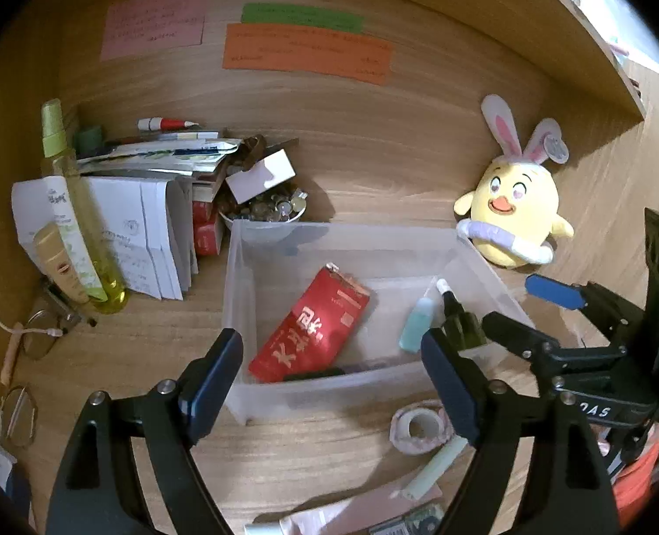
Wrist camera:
<question>So how far is the spot at (429, 158) from the spot at (530, 312)?
(a) 11.2 inches
(b) 21.6 inches</question>
<answer>(a)</answer>
<question>I'd like the distance from the camera to the spot at (286, 386).
(a) 2.8 inches
(b) 5.3 inches
(c) 1.5 inches
(d) 0.8 inches</question>
<answer>(b)</answer>
<question>For the spot at (429, 158) and the spot at (530, 312), whose distance to the camera is larger?
(a) the spot at (530, 312)
(b) the spot at (429, 158)</question>
<answer>(b)</answer>
<question>What is the depth value of the spot at (357, 81)?
(a) 11.1 inches
(b) 67.5 inches
(c) 37.0 inches
(d) 20.3 inches</question>
<answer>(a)</answer>
